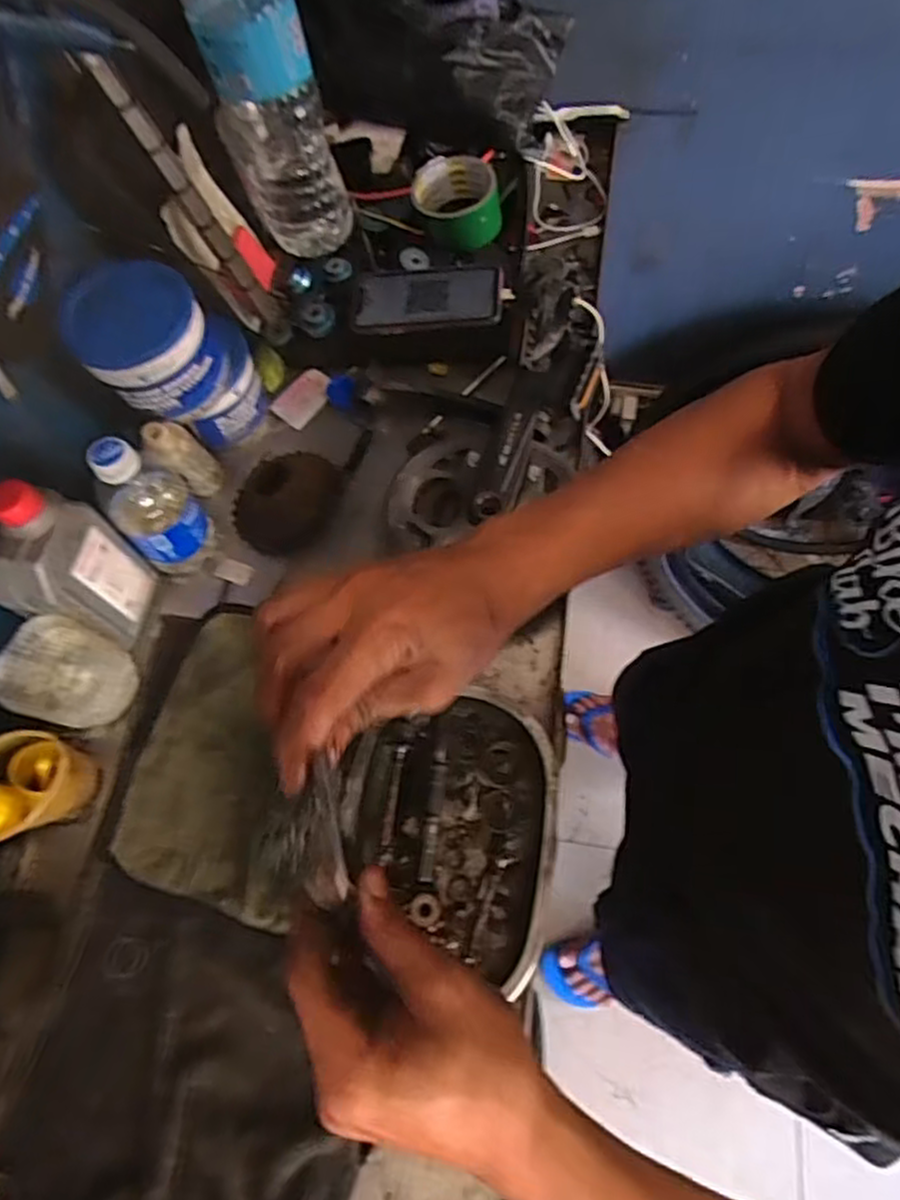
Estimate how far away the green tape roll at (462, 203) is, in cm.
72.7
